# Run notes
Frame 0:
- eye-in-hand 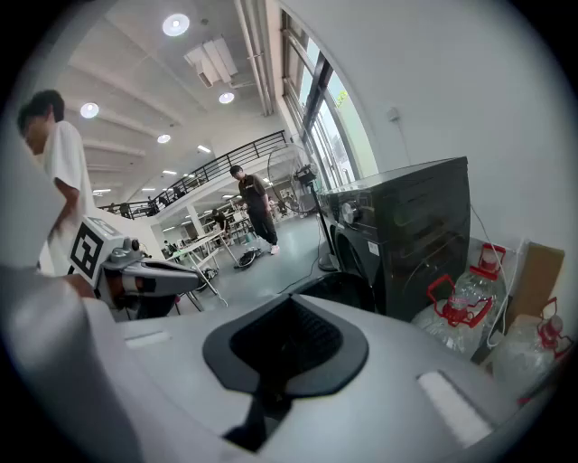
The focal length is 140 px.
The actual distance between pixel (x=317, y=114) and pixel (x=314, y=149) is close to 1.02 m.
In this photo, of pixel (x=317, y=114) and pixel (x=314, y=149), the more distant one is pixel (x=314, y=149).
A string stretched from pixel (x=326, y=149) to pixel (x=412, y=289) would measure 3.08 m.
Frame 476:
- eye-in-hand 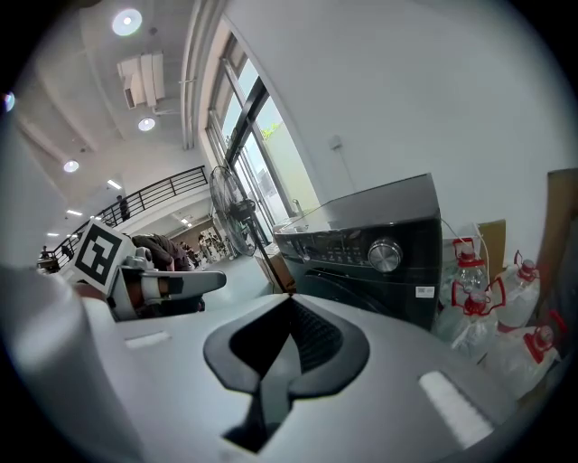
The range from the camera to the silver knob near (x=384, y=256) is 0.22 m.
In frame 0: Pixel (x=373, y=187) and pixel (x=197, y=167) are 5.92 m apart.
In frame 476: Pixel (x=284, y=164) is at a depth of 1.84 m.
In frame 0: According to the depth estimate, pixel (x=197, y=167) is 4.30 m from the camera.
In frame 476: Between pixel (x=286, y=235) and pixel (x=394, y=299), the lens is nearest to pixel (x=394, y=299).
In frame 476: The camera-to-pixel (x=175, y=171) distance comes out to 3.25 m.
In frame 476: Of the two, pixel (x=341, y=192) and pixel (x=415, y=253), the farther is pixel (x=341, y=192).
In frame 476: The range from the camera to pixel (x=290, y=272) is 0.65 m.
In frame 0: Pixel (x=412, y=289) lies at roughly 0.32 m from the camera.
